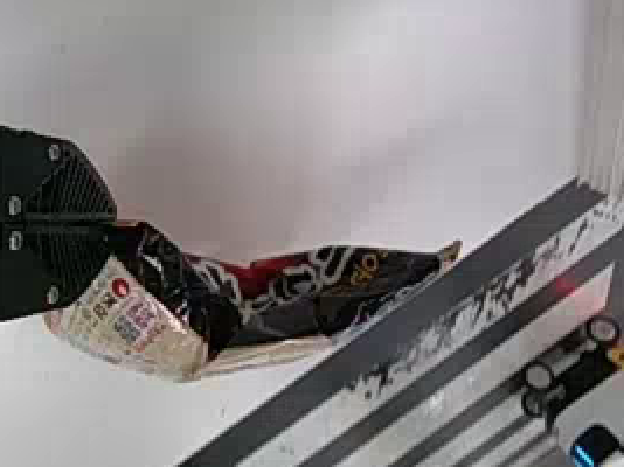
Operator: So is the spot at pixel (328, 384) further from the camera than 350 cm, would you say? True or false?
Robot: False
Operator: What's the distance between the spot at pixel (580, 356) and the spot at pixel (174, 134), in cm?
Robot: Approx. 389.9 cm
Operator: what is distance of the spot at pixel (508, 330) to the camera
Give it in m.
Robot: Approx. 2.847 m
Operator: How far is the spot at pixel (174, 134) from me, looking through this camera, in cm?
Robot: Approx. 28.2 cm
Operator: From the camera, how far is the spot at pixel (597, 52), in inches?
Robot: Approx. 16.7 in
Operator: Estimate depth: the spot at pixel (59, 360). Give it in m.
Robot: Approx. 0.344 m
